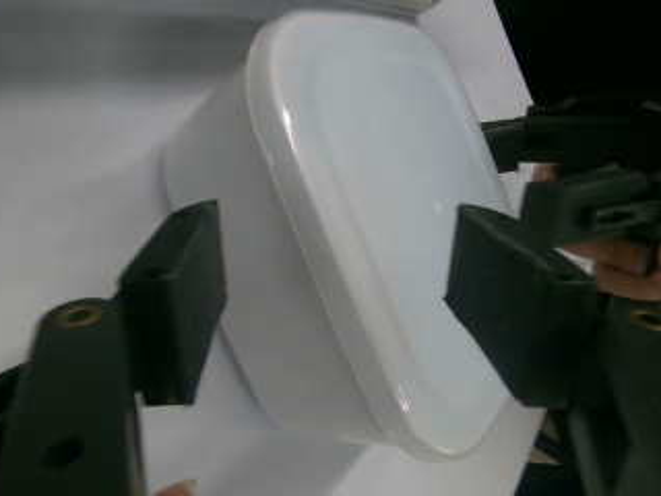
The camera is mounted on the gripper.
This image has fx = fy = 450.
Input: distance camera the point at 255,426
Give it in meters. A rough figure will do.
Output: Roughly 0.15 m
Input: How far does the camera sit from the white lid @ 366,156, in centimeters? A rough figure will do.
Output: Roughly 12 cm
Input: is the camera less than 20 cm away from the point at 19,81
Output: Yes
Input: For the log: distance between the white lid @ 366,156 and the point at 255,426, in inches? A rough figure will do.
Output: Roughly 4 in
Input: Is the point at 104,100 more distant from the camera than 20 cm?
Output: No
